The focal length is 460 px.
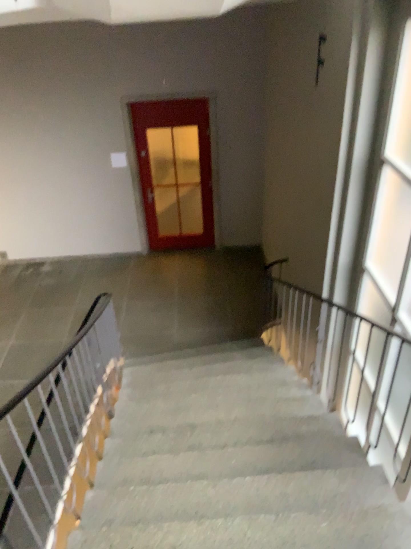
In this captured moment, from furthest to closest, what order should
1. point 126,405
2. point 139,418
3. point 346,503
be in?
point 126,405
point 139,418
point 346,503

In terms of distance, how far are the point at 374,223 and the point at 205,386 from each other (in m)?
1.94

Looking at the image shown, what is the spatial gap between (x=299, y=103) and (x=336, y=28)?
26.9 inches

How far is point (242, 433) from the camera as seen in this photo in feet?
9.94

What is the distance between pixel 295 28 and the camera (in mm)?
4000

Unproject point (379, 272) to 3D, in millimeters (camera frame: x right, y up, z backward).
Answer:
(1382, -30, -3637)

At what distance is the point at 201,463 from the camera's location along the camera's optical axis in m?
2.69

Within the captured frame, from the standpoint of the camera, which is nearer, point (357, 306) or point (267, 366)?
point (357, 306)

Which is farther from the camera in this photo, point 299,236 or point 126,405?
point 299,236

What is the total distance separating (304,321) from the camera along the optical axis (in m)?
4.37

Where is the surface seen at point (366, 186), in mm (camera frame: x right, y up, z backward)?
(1183, 599, -3359)

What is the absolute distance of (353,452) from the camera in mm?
2754

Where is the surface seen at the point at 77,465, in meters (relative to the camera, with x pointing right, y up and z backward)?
(-0.65, -1.01, -2.35)

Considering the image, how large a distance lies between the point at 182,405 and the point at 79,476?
4.50 ft

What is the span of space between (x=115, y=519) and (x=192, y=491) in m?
0.43

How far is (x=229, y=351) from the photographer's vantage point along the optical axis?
16.1 feet

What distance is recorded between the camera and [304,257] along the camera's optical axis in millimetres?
4477

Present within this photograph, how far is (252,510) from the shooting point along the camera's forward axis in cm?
218

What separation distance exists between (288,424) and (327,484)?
2.36ft

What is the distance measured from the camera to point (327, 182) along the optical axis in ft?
13.3

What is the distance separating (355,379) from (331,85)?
229 cm

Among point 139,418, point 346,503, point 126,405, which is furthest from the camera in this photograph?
point 126,405
